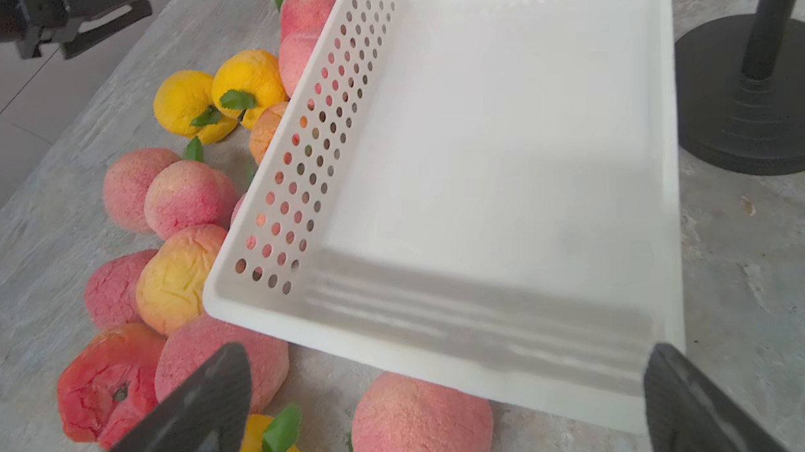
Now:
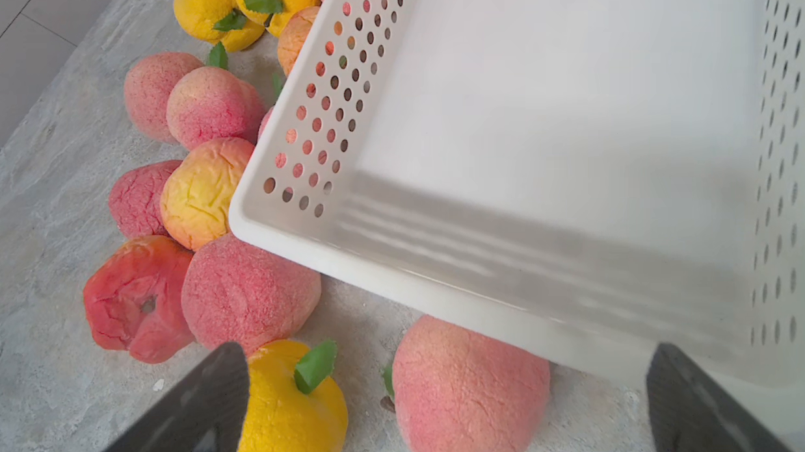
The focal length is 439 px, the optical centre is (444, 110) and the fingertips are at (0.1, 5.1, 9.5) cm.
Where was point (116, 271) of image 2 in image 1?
[91, 360]
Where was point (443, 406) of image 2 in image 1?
out of view
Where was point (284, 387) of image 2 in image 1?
out of view
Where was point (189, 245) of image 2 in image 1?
[163, 330]
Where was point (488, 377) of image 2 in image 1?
[432, 422]
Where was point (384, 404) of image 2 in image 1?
out of view
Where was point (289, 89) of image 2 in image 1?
[260, 176]
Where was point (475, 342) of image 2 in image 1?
[422, 392]
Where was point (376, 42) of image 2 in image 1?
[339, 131]
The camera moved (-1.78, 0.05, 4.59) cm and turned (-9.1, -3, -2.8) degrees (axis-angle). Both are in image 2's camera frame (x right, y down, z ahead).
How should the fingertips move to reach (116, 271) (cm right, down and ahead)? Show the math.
In image 1: (91, 360)
Lens distortion: small
Without the rotation = (91, 360) rotated by (9.1, 3, 2.8) degrees = (140, 253)
Disparity in x = 140 − 116 = 24 px
Pixels from centre = 140 − 444 = -304 px
Depth = (focal length × move right − pixels from centre × move ahead) ÷ disparity = (439 × (-1.78) − (-304) × 4.59) ÷ 24 = (-781.42 − (-1395.36)) ÷ 24 = 613.94 ÷ 24 = 25.6 cm
Right of the camera ≈ -19.2 cm
Down from the camera ≈ 8.7 cm
From the fingertips = (right, down, depth) − fingertips = (-19.2, 8.7, 25.6) − (0.1, 5.1, 9.5) = (-19.3, 3.6, 16.1) cm
Would the fingertips close on that exact spot? no
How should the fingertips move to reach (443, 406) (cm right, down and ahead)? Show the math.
In image 1: out of view, so can't triangulate
Depth by eye ≈ 17.9 cm
Right of the camera ≈ 0.0 cm
Down from the camera ≈ 11.3 cm
From the fingertips = (right, down, depth) − fingertips = (0.0, 11.3, 17.9) − (0.1, 5.1, 9.5) = (-0.1, 6.2, 8.4) cm
Would the fingertips close on that exact spot? no
